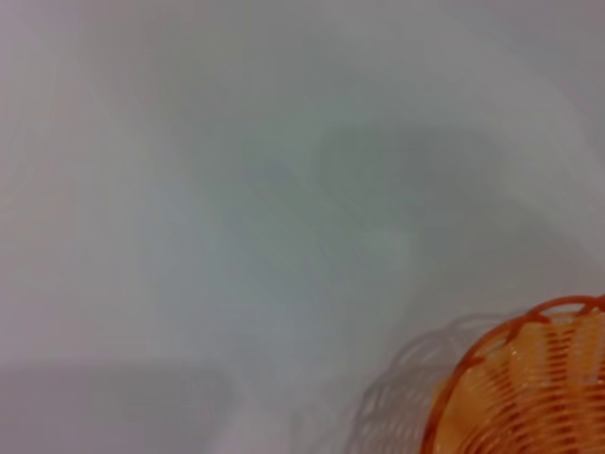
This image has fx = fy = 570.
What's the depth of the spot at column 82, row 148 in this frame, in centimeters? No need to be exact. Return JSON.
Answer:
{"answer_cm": 28}
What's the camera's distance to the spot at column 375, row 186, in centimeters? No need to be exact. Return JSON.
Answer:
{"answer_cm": 30}
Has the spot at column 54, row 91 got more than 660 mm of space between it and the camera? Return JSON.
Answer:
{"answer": false}
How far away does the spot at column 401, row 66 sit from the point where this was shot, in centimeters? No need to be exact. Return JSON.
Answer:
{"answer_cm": 34}
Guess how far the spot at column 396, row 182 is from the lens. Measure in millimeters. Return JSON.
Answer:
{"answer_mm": 302}
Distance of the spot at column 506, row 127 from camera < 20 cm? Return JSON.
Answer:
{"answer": false}
